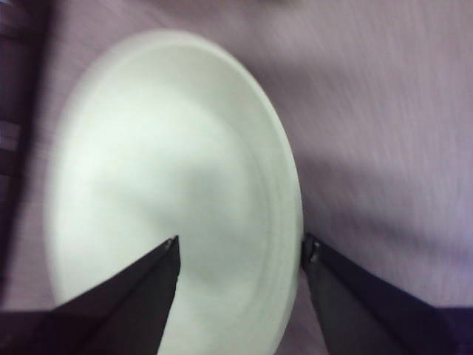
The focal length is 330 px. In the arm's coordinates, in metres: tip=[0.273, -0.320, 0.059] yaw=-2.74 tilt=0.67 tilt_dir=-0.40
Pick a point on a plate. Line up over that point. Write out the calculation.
Plate: at (173, 147)
Where the gripper would land: (278, 239)
Gap right in the picture ≈ -0.071 m
Gap up in the picture ≈ 0.054 m
Picture right, in the arm's axes = (cos(yaw), sin(yaw)) = (cos(-2.74), sin(-2.74)) = (-0.920, -0.391)
Picture up, in the arm's axes = (-sin(yaw), cos(yaw)) = (0.391, -0.920)
Move = gap right * picture right + gap up * picture up = -0.071 * (-0.920, -0.391) + 0.054 * (0.391, -0.920) = (0.086, -0.022) m
Target = tip + move = (0.273, -0.320) + (0.086, -0.022) = (0.359, -0.342) m
Length of the move = sqrt(0.086^2 + (-0.022)^2) = 0.089 m
Lined up before the move (within 0.02 m)? 0.089 >= 0.02, so no
